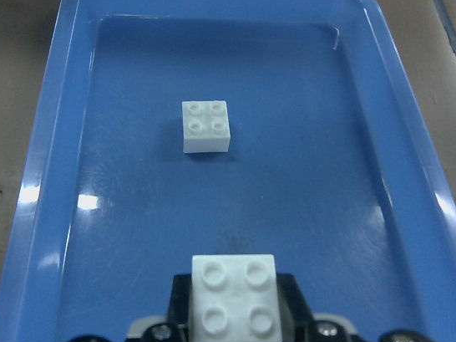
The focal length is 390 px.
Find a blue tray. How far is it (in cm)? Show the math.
Pixel: (328, 183)
Endpoints: (26, 164), (438, 164)
Apparent size = 438 - 26 = 412 px
Physical size ≈ 26.5 cm
Depth = focal length · physical size / apparent size = 390 · 26.5 / 412 = 25.1 cm
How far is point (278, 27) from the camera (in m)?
0.35
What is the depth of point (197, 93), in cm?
30.9
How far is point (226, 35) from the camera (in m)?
0.34
